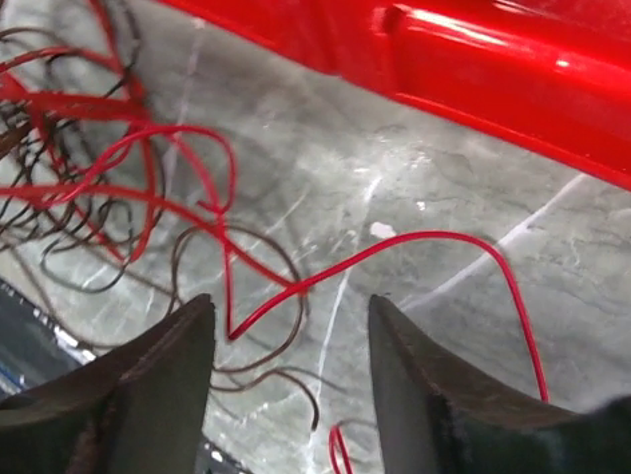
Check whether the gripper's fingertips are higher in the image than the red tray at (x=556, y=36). No.
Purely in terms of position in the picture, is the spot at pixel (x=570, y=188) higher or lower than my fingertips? The spot at pixel (x=570, y=188) is higher in the picture.
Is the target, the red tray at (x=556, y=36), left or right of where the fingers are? Confirmed: right.
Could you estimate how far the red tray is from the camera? Approximately 3.6 inches.
